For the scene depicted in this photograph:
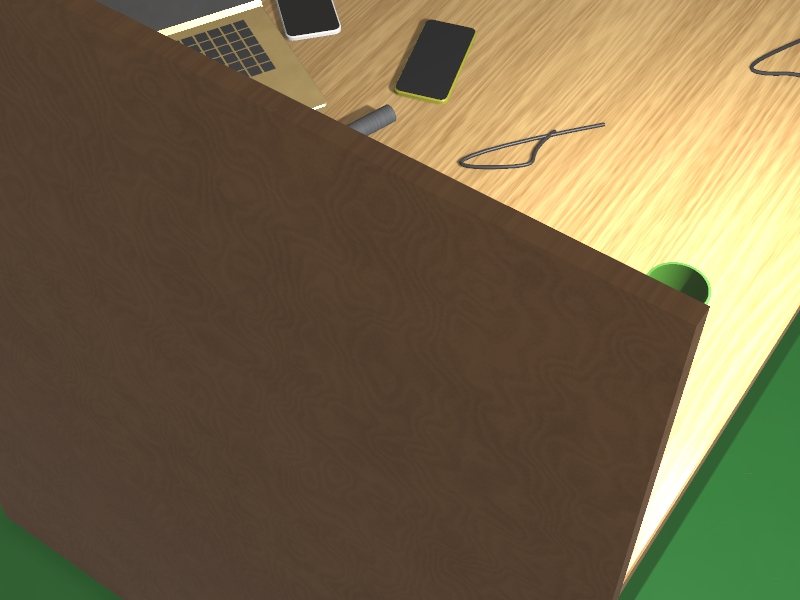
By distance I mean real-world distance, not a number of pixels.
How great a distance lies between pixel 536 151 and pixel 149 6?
0.560 meters

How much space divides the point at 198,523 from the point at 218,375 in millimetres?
435

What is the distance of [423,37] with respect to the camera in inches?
69.03

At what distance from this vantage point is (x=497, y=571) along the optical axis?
126.1cm

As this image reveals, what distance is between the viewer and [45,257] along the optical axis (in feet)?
4.609

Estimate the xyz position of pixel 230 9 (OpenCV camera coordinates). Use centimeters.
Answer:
(-23.5, -40.2, 177.2)

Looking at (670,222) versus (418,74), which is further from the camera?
(418,74)

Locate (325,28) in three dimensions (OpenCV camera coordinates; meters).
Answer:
(-0.103, -0.374, 1.764)

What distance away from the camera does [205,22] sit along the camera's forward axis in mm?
1764

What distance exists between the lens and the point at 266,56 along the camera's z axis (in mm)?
1722

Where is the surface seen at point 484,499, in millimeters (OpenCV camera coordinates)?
(77, 183, 1174)

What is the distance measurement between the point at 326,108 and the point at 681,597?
1.124 metres

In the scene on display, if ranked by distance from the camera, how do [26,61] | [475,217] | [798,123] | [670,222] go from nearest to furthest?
[475,217] → [26,61] → [670,222] → [798,123]

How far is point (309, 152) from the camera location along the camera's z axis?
3.161 feet

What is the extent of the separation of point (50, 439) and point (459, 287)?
1063 millimetres

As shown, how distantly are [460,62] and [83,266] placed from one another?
62.1 cm

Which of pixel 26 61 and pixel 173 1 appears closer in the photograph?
pixel 26 61

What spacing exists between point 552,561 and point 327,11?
918 millimetres

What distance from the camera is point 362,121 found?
162.7 centimetres

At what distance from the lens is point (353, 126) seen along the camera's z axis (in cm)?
162.2

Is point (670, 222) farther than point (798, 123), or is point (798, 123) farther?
point (798, 123)

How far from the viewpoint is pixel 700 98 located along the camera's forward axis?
5.551 feet

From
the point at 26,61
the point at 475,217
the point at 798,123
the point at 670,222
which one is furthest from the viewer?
the point at 798,123
